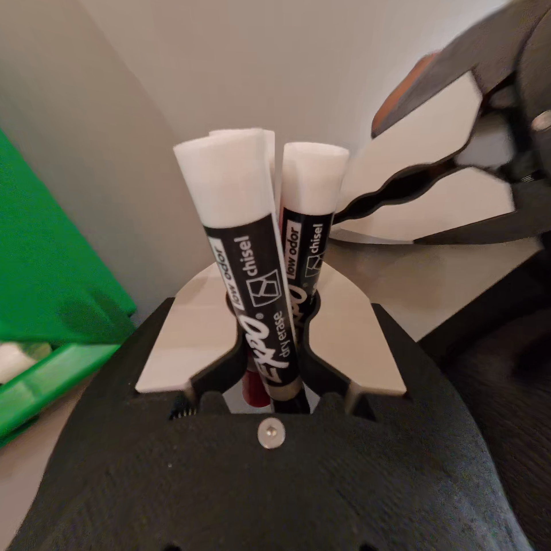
> Checking: how far is point [188, 492] from my camera right now? No need to be exact.
Approximately 0.04 m
> How far back from the lens is point [104, 33]? No need to be exact.
Approximately 0.15 m
> Let me check the distance from point [344, 81] to point [141, 107]. No need to be exact.
Approximately 0.15 m
> What's the distance from my viewpoint to point [344, 81]? No need to be exact.
Approximately 0.18 m
> what is distance of point [377, 148] to the camera
No need to be exact.
Approximately 0.12 m
> Now determine: point [524, 61] or point [365, 255], which is farther from the camera?
Point [365, 255]
